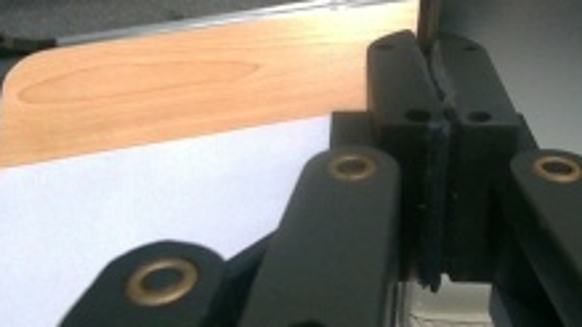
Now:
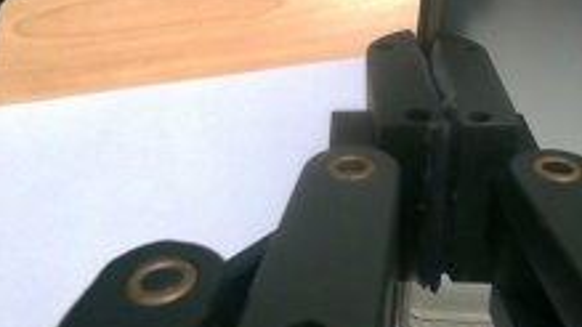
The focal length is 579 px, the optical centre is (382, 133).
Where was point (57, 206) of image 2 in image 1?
[64, 253]
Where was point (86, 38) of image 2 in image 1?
[84, 103]
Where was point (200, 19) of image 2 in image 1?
[186, 83]
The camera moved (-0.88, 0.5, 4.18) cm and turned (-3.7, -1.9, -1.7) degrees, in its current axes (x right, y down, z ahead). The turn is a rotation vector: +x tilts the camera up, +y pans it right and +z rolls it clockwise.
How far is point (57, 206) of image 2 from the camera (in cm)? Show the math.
Same point in image 1: (64, 253)
Lens distortion: small
Corrected for the turn = (64, 253) rotated by (3.7, 1.9, 1.7) degrees = (89, 204)
Shift in x = 89 - 57 = 32 px
Pixels from centre = 89 - 382 = -293 px
Depth = (focal length * move right - pixels from centre * move ahead) / shift = (579 * (-0.88) - (-293) * 4.18) / 32 = (-509.52 - (-1224.74)) / 32 = 715.22 / 32 = 22.4 cm
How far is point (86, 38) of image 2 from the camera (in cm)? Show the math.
Same point in image 1: (84, 103)
Lens distortion: small
Corrected for the turn = (84, 103) rotated by (3.7, 1.9, 1.7) degrees = (108, 58)
Shift in x = 108 - 86 = 22 px
Pixels from centre = 108 - 382 = -274 px
Depth = (focal length * move right - pixels from centre * move ahead) / shift = (579 * (-0.88) - (-274) * 4.18) / 22 = (-509.52 - (-1145.32)) / 22 = 635.8 / 22 = 28.9 cm
